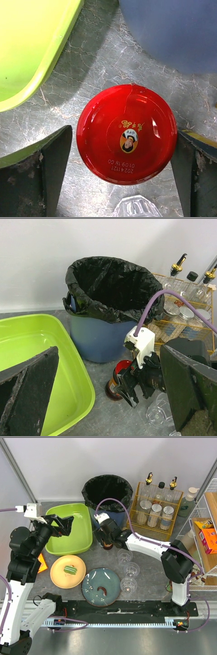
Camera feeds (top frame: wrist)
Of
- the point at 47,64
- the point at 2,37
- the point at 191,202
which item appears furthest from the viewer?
the point at 2,37

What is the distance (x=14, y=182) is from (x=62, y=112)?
6.99 inches

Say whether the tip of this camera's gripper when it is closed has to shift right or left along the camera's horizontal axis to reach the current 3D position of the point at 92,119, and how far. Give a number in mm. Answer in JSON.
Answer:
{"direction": "left", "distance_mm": 18}

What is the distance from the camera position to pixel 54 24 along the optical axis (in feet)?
0.788

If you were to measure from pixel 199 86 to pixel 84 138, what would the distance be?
0.206 m

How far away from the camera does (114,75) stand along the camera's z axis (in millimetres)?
245

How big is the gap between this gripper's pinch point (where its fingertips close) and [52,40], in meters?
0.101

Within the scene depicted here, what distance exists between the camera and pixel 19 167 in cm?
7.6

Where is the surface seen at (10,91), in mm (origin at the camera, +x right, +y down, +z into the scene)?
(-121, -21, 226)

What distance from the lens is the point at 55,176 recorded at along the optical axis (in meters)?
0.116

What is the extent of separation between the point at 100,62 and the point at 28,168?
188 millimetres

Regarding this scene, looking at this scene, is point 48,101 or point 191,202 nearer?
point 191,202

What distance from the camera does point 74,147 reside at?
0.247 metres

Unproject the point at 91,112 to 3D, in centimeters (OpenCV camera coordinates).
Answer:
(-1.1, 0.3, 11.3)

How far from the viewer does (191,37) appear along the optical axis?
4.99 inches

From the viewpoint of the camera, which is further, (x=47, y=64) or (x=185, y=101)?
(x=185, y=101)

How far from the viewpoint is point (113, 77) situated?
24.5 cm

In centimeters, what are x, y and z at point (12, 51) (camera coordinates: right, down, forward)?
(-12.6, -7.5, 24.1)

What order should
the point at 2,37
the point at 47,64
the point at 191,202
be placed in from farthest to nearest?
the point at 2,37 > the point at 47,64 > the point at 191,202

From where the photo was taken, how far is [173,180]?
9.85 inches

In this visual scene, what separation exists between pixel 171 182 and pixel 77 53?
0.744ft

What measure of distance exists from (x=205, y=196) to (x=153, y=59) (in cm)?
20.0

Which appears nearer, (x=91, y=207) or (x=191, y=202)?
(x=191, y=202)

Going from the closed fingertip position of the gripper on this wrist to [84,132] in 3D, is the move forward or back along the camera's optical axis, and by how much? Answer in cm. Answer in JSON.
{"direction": "back", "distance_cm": 3.6}

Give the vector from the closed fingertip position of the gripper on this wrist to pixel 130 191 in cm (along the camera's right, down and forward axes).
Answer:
(2.3, 10.0, 10.1)

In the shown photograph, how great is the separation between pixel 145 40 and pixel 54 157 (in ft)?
0.521

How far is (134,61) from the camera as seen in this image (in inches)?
9.64
